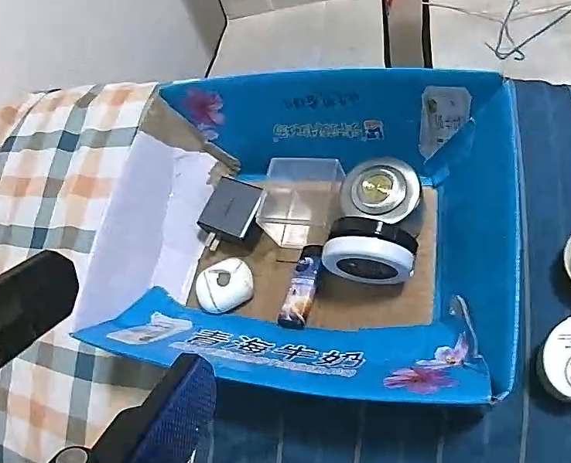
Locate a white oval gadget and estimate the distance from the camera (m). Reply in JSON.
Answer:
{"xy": [224, 285], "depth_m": 0.439}

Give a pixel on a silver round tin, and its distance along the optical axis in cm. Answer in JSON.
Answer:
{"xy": [379, 188], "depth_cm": 39.0}

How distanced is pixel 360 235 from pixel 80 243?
0.378m

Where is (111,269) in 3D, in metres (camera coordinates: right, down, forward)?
(-0.164, 0.034, 0.422)

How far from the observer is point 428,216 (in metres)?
0.422

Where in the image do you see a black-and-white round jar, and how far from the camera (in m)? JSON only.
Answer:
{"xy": [368, 253], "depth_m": 0.356}

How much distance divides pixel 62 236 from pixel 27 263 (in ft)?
1.732

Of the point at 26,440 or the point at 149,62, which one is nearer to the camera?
the point at 26,440

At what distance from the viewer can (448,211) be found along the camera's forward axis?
40.8 cm

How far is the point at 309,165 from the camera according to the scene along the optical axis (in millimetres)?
420

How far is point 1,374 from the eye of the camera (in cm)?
53.7

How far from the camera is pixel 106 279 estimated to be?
0.417 metres

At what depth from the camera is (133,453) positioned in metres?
0.082

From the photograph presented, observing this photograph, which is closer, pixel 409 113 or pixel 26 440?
pixel 409 113

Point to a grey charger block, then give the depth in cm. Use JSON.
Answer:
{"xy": [228, 209], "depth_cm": 46.6}

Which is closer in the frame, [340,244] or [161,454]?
[161,454]

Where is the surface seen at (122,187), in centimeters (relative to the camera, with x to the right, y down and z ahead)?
(-15.6, -4.0, 43.3)

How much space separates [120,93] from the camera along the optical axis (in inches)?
26.21

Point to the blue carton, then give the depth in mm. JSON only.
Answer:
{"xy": [477, 243], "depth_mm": 335}

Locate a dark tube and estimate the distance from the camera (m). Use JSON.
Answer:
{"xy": [302, 294], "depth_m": 0.419}

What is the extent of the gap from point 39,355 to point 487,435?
1.667ft

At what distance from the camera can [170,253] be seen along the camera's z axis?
480mm

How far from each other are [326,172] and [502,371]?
8.89 inches
